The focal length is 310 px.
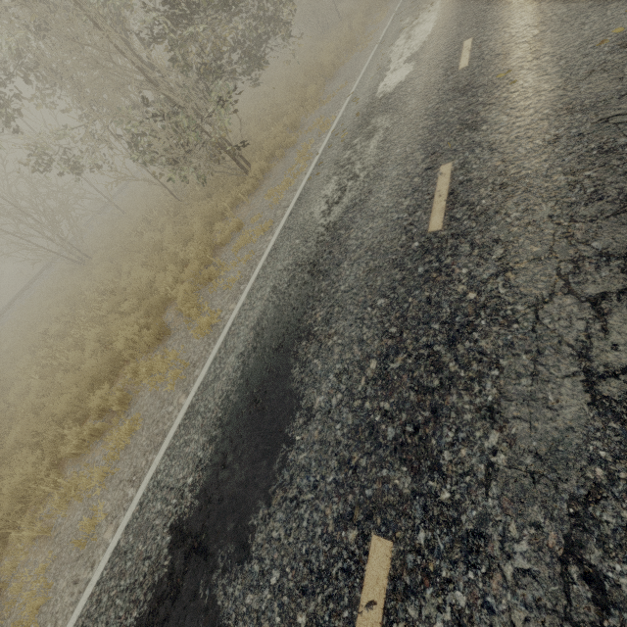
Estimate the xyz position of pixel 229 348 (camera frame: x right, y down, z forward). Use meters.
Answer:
(-1.41, 0.59, 5.29)

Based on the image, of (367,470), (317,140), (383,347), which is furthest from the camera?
(317,140)

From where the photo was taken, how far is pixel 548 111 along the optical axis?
14.3 ft

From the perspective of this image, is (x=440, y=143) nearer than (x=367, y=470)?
No

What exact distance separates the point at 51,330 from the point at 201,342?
381 inches

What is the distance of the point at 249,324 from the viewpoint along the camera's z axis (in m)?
5.36

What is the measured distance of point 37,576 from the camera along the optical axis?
4.75 meters

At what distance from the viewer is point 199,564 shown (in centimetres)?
318

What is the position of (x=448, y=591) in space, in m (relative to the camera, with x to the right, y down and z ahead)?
(0.89, 1.83, 2.07)

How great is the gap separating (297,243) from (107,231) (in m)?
20.2

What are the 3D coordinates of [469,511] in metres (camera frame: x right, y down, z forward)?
(1.12, 1.42, 2.25)

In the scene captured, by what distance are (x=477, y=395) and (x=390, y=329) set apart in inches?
45.8

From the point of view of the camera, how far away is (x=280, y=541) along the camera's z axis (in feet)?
9.36

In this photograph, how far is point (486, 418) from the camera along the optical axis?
100 inches

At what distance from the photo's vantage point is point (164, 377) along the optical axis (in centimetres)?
624

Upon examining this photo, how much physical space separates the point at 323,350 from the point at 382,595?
2351 mm

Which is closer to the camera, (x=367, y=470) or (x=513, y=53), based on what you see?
(x=367, y=470)

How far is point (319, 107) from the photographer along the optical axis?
1193 cm

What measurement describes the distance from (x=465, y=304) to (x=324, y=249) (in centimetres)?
274

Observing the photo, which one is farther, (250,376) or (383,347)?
(250,376)

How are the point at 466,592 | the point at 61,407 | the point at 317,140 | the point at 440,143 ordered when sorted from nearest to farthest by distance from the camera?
the point at 466,592 → the point at 440,143 → the point at 61,407 → the point at 317,140

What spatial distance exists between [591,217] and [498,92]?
11.8ft

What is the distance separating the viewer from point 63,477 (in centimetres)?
611
